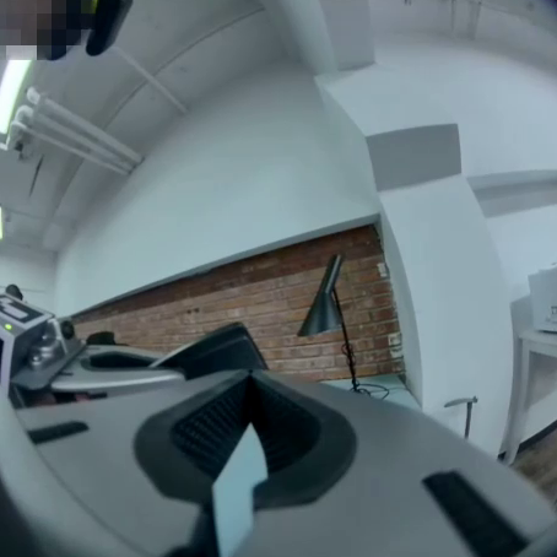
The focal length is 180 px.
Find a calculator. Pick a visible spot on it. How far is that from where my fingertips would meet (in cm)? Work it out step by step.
Where the fingertips would meet: at (244, 368), depth ≈ 10.7 cm
Calculator: at (214, 350), depth ≈ 15.2 cm
Forward = object depth - fingertip depth = 15.2 - 10.7 = 4.5 cm
Right of the fingertips ≈ -2.9 cm
Down from the fingertips ≈ 0.6 cm
Total distance = √(forward² + right² + down²) = √(4.5² + (-2.9)² + 0.6²) = 5.4 cm
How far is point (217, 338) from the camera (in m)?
0.153
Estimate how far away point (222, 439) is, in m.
0.075
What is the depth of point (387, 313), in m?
0.673
